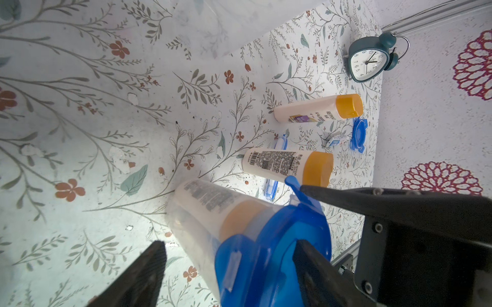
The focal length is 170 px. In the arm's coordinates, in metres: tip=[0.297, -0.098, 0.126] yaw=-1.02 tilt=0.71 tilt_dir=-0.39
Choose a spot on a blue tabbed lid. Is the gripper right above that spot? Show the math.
Blue tabbed lid: pixel (269, 254)
Where the gripper would land: (234, 249)
Error right in the image ≈ 0.009 m
Error up in the image ≈ 0.003 m
Image right, in the arm's axes = (cos(yaw), sin(yaw)) = (cos(-1.02), sin(-1.02)) = (0.523, -0.852)
Image up, in the arm's axes = (-sin(yaw), cos(yaw)) = (0.852, 0.523)
Move = error right × image right + error up × image up = 0.009 × (0.523, -0.852) + 0.003 × (0.852, 0.523) = (0.007, -0.006) m
Goal = tip + move = (0.297, -0.098) + (0.007, -0.006) = (0.304, -0.104) m
Length of the move = √(0.007² + (-0.006)²) = 0.009 m
Lined up (within 0.02 m)? 0.009 < 0.02, so yes
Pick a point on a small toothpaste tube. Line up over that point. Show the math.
Small toothpaste tube: pixel (336, 140)
Where the gripper would land: (234, 249)
Error right in the image ≈ 0.382 m
Error up in the image ≈ 0.054 m
Image right, in the arm's axes = (cos(yaw), sin(yaw)) = (cos(-1.02), sin(-1.02)) = (0.523, -0.852)
Image up, in the arm's axes = (-sin(yaw), cos(yaw)) = (0.852, 0.523)
Move = error right × image right + error up × image up = 0.382 × (0.523, -0.852) + 0.054 × (0.852, 0.523) = (0.246, -0.297) m
Goal = tip + move = (0.297, -0.098) + (0.246, -0.297) = (0.543, -0.395) m
Length of the move = √(0.246² + (-0.297)²) = 0.386 m
Already lined up (within 0.02 m)? 0.386 ≥ 0.02, so no
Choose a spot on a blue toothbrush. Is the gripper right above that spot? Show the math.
Blue toothbrush: pixel (270, 188)
Where the gripper would land: (234, 249)
Error right in the image ≈ 0.158 m
Error up in the image ≈ -0.021 m (measured in the arm's xy plane; from this camera angle, the point appears above the landing spot)
Image right, in the arm's axes = (cos(yaw), sin(yaw)) = (cos(-1.02), sin(-1.02)) = (0.523, -0.852)
Image up, in the arm's axes = (-sin(yaw), cos(yaw)) = (0.852, 0.523)
Move = error right × image right + error up × image up = 0.158 × (0.523, -0.852) + (-0.021) × (0.852, 0.523) = (0.065, -0.146) m
Goal = tip + move = (0.297, -0.098) + (0.065, -0.146) = (0.362, -0.244) m
Length of the move = √(0.065² + (-0.146)²) = 0.160 m
Lined up (within 0.02 m)? 0.160 ≥ 0.02, so no
